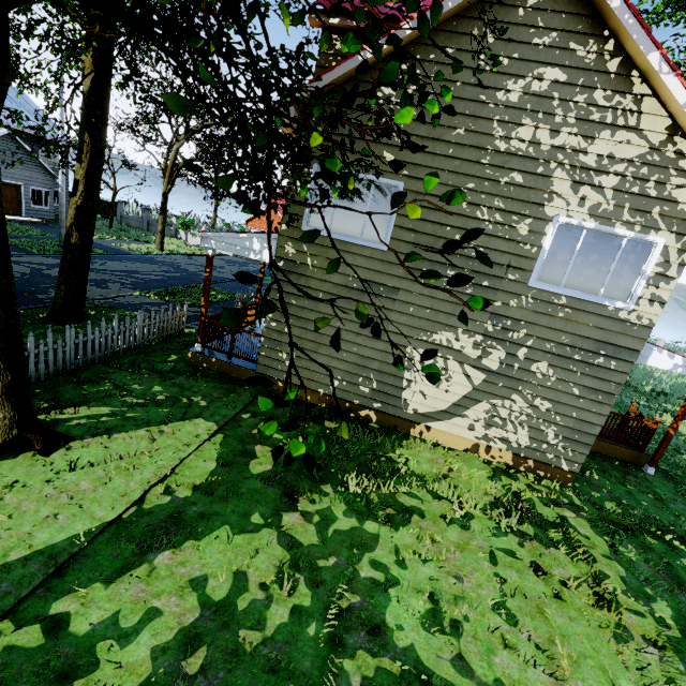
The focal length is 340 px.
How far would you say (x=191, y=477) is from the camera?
5539 mm

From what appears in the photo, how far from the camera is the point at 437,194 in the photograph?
23.0 feet

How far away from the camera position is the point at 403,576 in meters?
4.74

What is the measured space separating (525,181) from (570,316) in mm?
2857

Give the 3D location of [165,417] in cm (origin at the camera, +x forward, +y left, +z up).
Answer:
(683, 353, -148)

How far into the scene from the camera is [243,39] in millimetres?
1642

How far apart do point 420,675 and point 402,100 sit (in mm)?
5291

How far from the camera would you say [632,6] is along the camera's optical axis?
18.1 feet

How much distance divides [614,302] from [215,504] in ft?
26.8

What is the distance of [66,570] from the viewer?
12.6 feet

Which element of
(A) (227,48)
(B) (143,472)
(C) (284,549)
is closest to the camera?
(A) (227,48)

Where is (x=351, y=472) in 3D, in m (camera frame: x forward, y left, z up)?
(6.34, -0.15, -2.39)

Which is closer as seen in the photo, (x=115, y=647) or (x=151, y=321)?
(x=115, y=647)

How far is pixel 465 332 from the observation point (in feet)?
24.9

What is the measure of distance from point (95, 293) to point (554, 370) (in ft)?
52.9

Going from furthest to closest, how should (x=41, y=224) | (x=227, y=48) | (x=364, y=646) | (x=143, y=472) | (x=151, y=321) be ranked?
(x=41, y=224) → (x=151, y=321) → (x=143, y=472) → (x=364, y=646) → (x=227, y=48)

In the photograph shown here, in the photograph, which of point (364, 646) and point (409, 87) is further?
point (409, 87)

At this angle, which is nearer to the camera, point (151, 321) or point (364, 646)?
point (364, 646)

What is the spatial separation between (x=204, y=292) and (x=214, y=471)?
4.84 meters

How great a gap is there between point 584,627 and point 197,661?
492 centimetres

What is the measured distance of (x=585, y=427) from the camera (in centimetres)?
753

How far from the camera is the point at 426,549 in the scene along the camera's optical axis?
5.14 metres

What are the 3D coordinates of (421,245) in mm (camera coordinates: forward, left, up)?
(7344, -1687, 2077)
